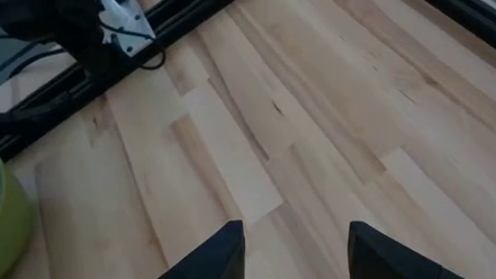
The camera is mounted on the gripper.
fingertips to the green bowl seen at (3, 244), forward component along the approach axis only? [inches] That'd be 9.8 in.
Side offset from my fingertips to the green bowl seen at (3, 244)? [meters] From here, 0.295 m to the left.
